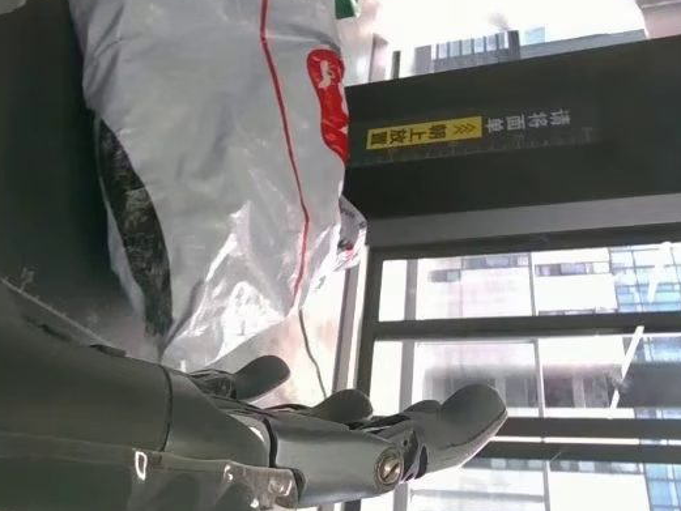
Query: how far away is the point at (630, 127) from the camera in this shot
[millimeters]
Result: The range from the camera to the point at (630, 127) is 374 millimeters.
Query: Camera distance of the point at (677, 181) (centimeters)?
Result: The camera sees the point at (677, 181) at a depth of 34.7 centimeters.
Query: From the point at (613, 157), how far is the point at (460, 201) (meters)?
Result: A straight line from the point at (613, 157) to the point at (460, 201) would be 0.103 meters long.
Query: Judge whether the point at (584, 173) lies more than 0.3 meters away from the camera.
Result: Yes.
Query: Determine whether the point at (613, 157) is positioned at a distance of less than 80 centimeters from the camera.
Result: Yes.
